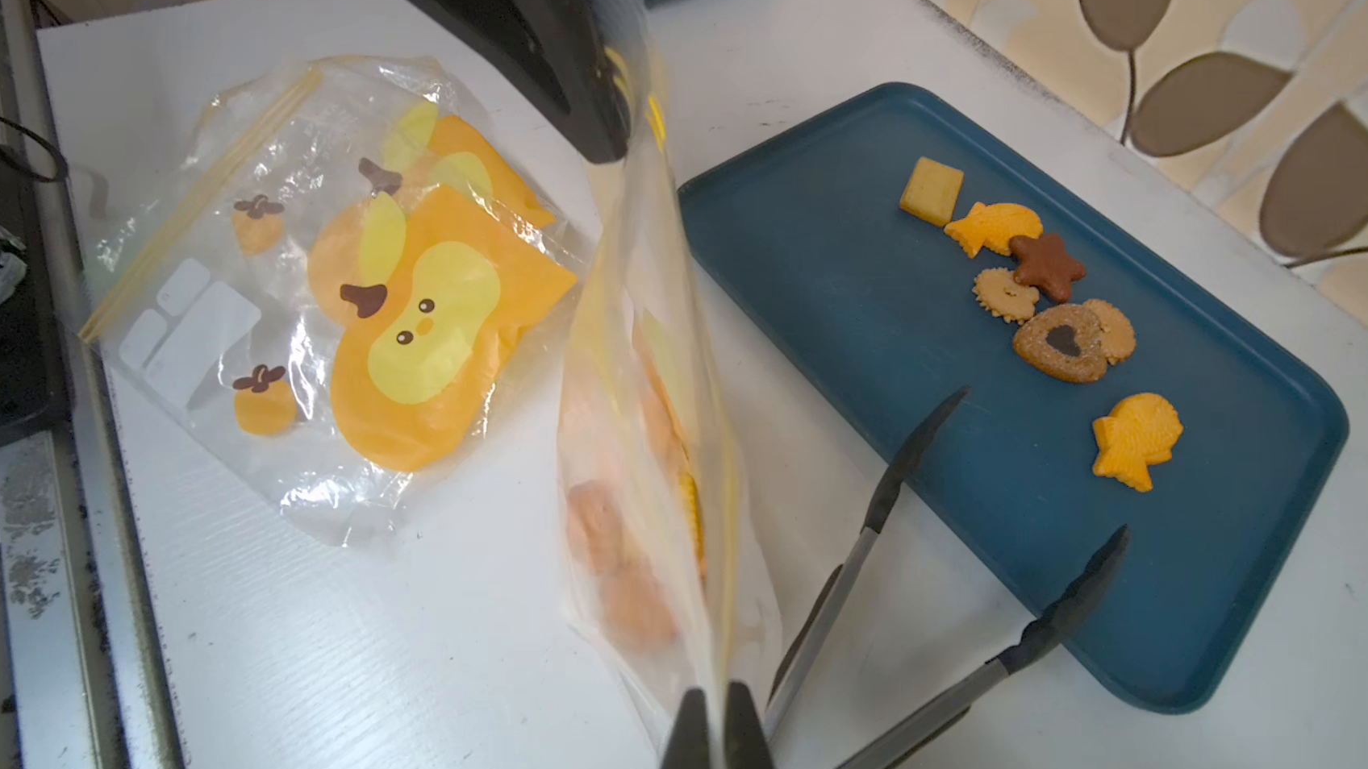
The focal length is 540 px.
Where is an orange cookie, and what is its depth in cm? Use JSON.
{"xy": [1138, 434], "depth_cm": 30.5}
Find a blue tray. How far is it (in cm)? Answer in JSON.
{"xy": [852, 280], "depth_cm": 35.2}
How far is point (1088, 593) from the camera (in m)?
0.26
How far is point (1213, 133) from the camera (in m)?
0.43
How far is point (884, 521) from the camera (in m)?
0.27
